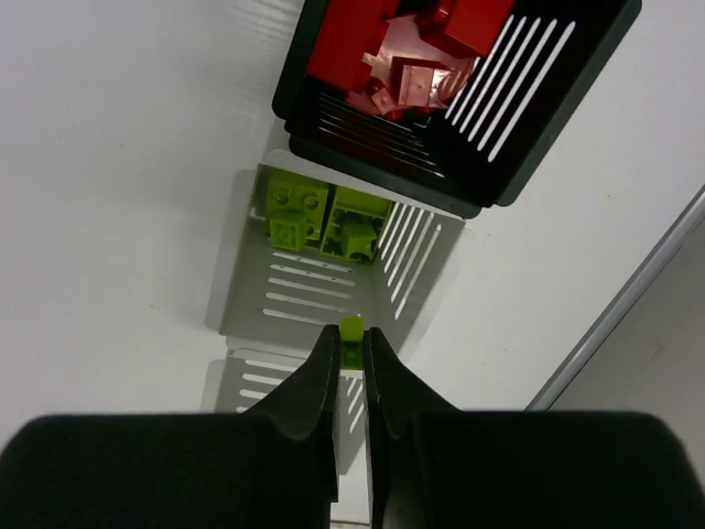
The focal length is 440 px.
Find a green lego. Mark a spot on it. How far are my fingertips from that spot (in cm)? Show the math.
Where the fingertips would meet: pixel (352, 333), depth ≈ 14.9 cm
Green lego: pixel (358, 214), depth ≈ 24.2 cm
Forward = object depth - fingertip depth = 24.2 - 14.9 = 9.3 cm
Right of the fingertips ≈ 0.2 cm
Down from the fingertips ≈ -5.2 cm
Distance = √(forward² + right² + down²) = √(9.3² + 0.2² + (-5.2)²) = 10.7 cm
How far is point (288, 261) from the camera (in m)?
0.232
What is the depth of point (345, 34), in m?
0.152
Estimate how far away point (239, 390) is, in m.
0.197
